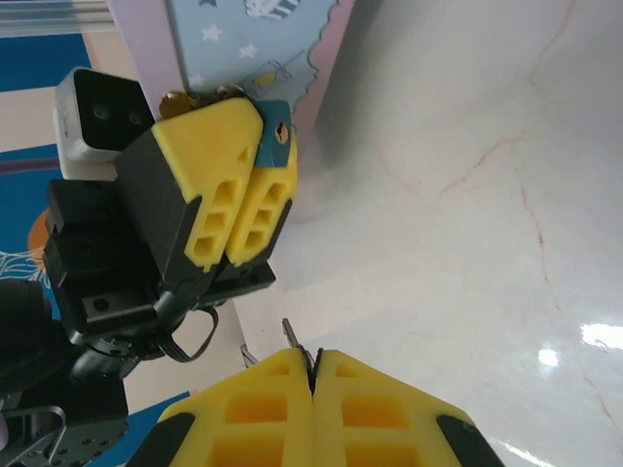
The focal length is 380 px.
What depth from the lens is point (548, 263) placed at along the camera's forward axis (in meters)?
0.124

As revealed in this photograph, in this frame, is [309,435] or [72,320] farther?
[72,320]

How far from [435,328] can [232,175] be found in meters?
0.124

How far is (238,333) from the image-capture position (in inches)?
32.14

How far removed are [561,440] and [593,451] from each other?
0.037 ft

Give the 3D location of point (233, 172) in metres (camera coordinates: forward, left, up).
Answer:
(0.136, 0.027, 0.022)

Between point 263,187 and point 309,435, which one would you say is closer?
point 309,435

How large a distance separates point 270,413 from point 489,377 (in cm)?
12.7

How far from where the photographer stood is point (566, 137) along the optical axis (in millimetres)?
109

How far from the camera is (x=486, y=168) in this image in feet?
0.448

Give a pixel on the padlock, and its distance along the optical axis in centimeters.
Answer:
[276, 128], 14.0 centimeters

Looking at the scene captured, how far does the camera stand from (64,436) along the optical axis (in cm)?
22.2

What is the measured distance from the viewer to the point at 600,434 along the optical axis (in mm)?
124

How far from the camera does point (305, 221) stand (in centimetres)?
30.4

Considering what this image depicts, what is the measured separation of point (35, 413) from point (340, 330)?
0.657ft

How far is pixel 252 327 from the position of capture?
650 mm

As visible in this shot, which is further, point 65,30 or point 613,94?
point 65,30

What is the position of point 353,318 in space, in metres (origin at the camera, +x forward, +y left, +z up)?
(0.271, -0.031, -0.060)

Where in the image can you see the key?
[289, 335]
